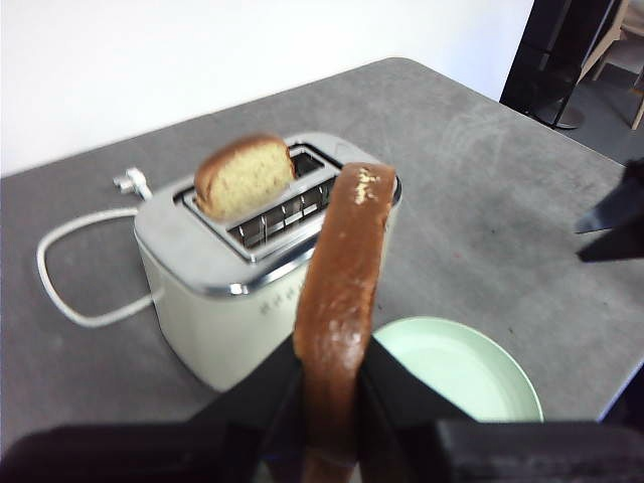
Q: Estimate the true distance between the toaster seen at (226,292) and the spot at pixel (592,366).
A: 17.7in
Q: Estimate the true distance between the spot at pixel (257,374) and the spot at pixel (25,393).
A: 19.2in
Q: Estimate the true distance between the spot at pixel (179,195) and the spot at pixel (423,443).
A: 15.7in
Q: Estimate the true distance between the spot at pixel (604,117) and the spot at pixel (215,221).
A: 126.8in
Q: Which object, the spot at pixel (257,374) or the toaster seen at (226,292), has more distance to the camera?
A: The toaster seen at (226,292)
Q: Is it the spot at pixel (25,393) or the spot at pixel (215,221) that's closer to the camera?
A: The spot at pixel (215,221)
